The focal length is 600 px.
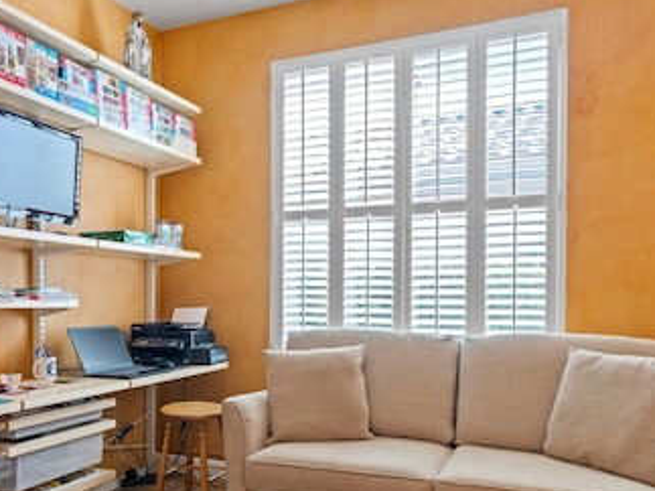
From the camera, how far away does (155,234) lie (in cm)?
344

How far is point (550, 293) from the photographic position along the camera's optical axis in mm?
3051

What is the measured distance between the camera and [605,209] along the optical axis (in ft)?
9.88

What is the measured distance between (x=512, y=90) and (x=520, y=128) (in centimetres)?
20

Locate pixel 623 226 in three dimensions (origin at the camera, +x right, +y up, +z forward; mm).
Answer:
(1360, 79, 2983)

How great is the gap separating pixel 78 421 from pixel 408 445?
4.68 ft

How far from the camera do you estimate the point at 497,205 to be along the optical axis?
315cm

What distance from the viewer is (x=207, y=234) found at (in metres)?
3.72

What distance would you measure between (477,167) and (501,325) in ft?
2.66

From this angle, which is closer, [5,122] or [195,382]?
[5,122]

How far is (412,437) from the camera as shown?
9.03ft

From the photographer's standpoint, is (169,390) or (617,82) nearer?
(617,82)

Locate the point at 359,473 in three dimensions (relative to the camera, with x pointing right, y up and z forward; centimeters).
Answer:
(12, -88, 227)

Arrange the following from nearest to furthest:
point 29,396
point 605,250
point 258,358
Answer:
1. point 29,396
2. point 605,250
3. point 258,358

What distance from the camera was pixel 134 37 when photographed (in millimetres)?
3251

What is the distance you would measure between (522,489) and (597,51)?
6.89ft

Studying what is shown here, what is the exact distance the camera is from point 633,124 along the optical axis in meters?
3.00

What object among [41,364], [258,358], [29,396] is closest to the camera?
[29,396]

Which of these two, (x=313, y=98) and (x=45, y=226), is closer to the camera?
(x=45, y=226)

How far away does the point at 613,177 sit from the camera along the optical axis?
3.01 meters

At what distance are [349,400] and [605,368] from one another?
40.6 inches

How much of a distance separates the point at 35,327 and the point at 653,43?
3.18 m

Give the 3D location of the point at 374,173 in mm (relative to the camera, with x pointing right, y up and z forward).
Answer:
(242, 390, 3403)
